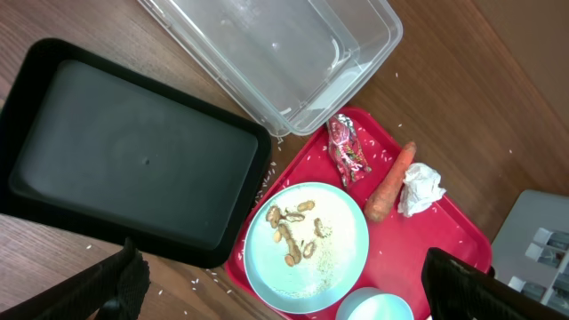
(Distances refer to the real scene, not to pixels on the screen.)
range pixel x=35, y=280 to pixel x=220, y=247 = 21.0 cm.
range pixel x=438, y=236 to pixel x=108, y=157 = 50.8 cm.
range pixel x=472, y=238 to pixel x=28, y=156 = 65.9 cm.
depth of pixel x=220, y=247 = 37.7 cm.
